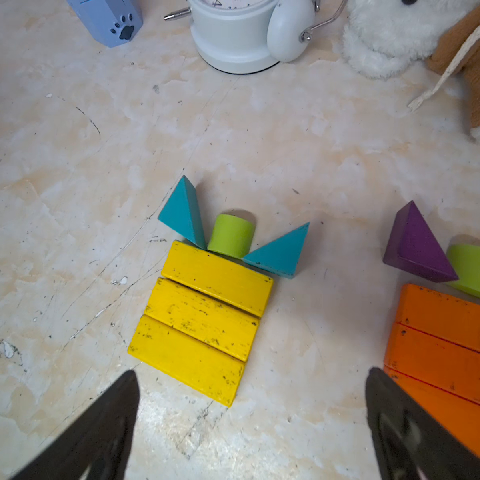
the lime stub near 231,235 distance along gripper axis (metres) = 0.135
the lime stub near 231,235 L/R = left
